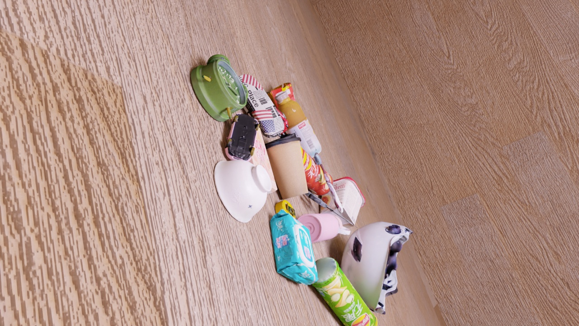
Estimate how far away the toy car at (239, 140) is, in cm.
80.0
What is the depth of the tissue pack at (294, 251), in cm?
81.2
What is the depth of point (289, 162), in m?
0.886
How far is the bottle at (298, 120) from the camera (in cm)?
110.6
